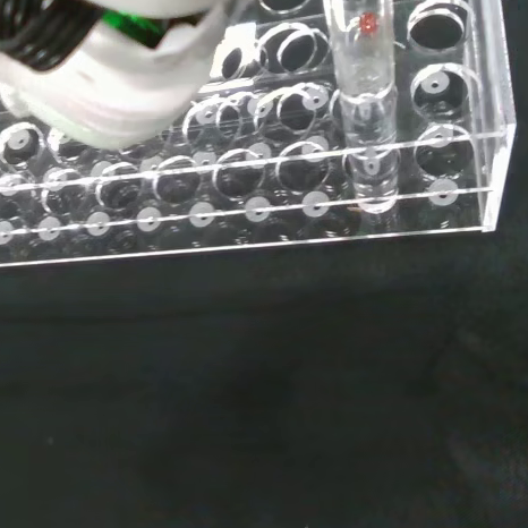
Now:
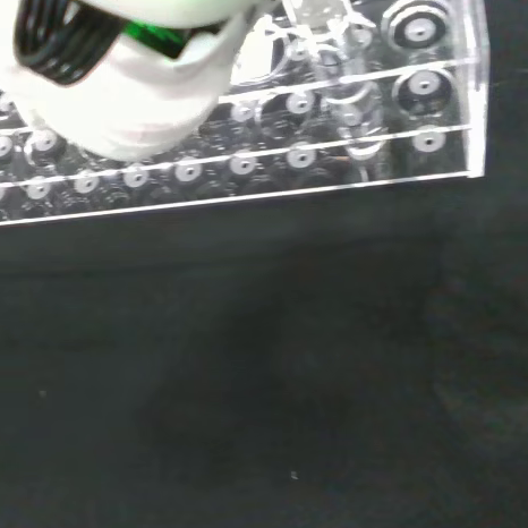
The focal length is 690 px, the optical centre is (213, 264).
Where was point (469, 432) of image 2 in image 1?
[484, 490]
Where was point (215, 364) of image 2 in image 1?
[228, 414]
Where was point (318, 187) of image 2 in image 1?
[330, 237]
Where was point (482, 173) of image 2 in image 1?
[496, 228]
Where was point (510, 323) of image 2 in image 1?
[523, 381]
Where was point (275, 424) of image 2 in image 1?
[289, 477]
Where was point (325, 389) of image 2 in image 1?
[339, 443]
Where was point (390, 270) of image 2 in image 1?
[403, 323]
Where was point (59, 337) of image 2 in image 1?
[69, 382]
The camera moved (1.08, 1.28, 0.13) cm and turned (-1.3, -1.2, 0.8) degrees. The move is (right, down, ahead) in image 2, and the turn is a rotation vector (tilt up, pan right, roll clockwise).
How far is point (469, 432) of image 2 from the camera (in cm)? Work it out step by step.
Match in image 1: (484, 490)
Lens distortion: small
With the camera's turn undone = (484, 490) rotated by (1.3, 1.2, -0.8) degrees = (502, 471)
Parallax in y = 471 - 432 = 39 px
Pixels from centre = 471 - 264 = 207 px
Depth = (focal length * move down - pixels from centre * move ahead) / parallax = (690 * 1.28 - 207 * 0.13) / 39 = (883.2 - 26.91) / 39 = 856.29 / 39 = 22.0 cm
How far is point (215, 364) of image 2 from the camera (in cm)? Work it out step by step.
Match in image 1: (228, 414)
Lens distortion: small
With the camera's turn undone = (228, 414) rotated by (1.3, 1.2, -0.8) degrees = (244, 397)
Parallax in y = 397 - 364 = 33 px
Pixels from centre = 397 - 264 = 133 px
Depth = (focal length * move down - pixels from centre * move ahead) / parallax = (690 * 1.28 - 133 * 0.13) / 33 = (883.2 - 17.29) / 33 = 865.91 / 33 = 26.2 cm
